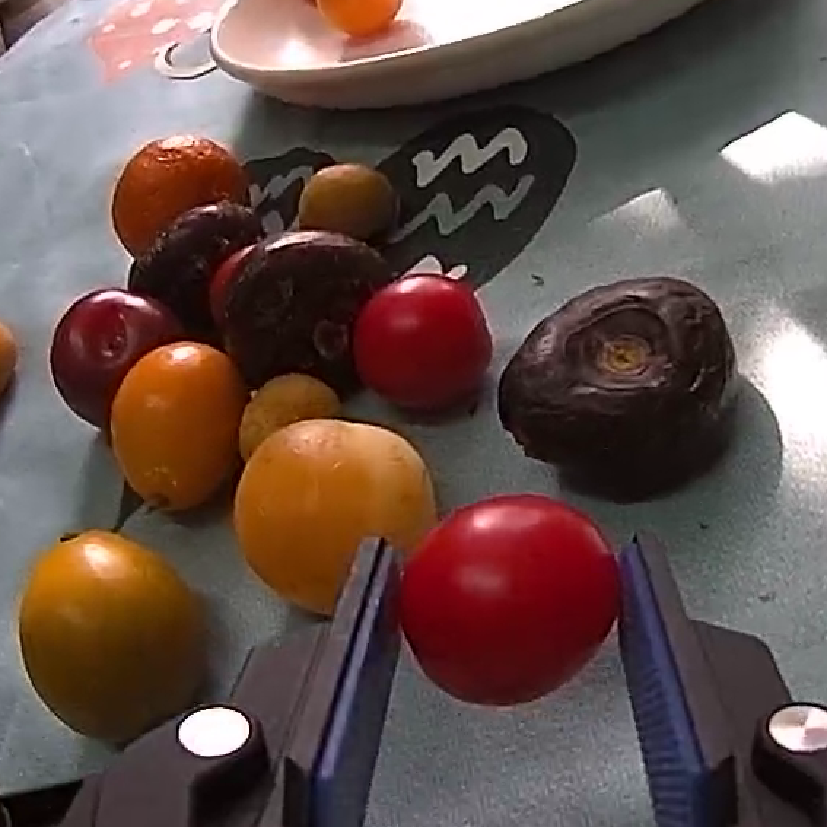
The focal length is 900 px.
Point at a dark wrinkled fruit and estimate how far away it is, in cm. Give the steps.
Pixel: (617, 384)
Endpoints: (511, 358), (726, 405)
Apparent size = √((726 - 511)² + (405 - 358)²) = 220 px
Actual size ≈ 4.3 cm
Distance = focal length × actual size / apparent size = 900 × 4.3 / 220 = 17.6 cm
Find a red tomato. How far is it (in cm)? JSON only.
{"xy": [509, 597], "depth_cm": 10.8}
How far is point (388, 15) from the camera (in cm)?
35.6
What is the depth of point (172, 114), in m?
0.40
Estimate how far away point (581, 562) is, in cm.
11.2
